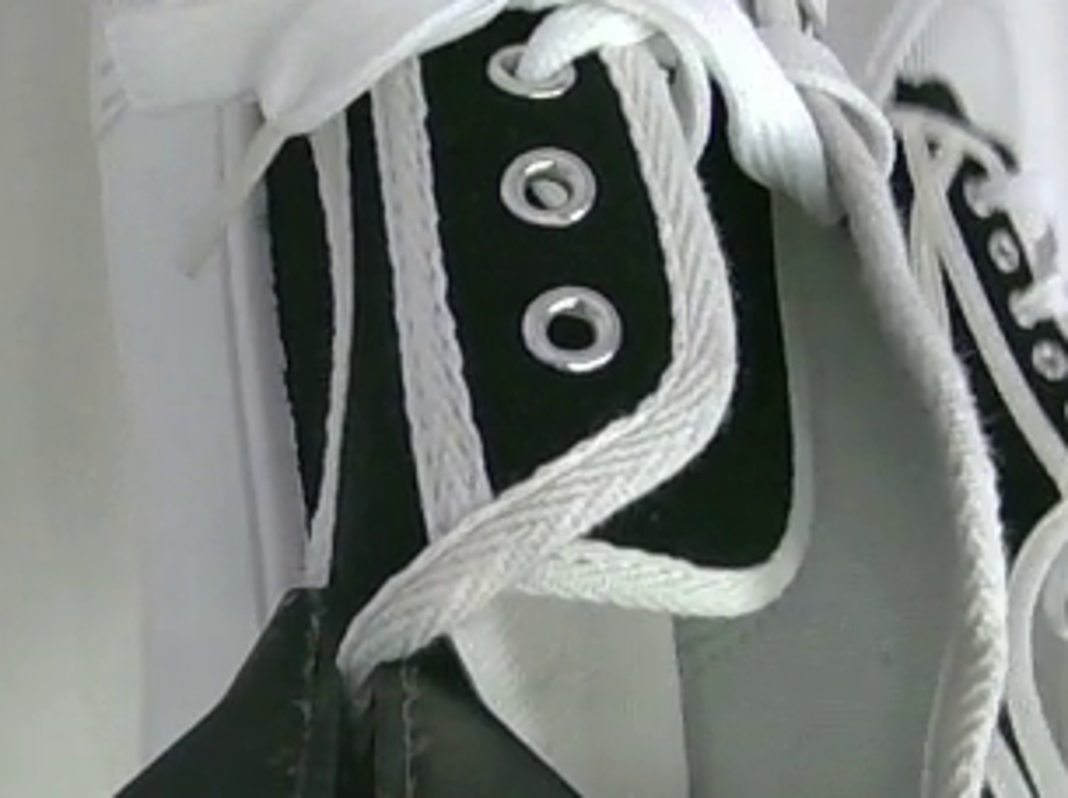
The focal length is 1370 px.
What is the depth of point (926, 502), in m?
0.143
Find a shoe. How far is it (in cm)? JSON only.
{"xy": [618, 428], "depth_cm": 12.0}
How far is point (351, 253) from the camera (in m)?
0.131
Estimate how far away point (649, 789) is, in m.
0.150
